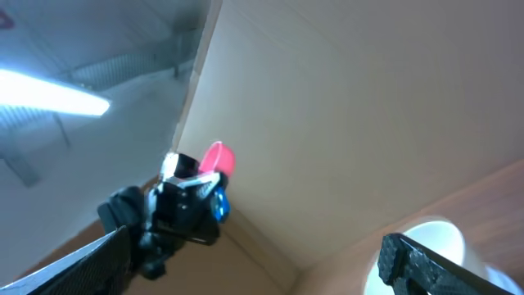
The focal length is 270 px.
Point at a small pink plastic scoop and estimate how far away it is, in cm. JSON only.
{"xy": [219, 161], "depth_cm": 39.6}
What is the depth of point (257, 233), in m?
1.160
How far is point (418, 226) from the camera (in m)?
0.417
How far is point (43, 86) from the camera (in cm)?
171.1
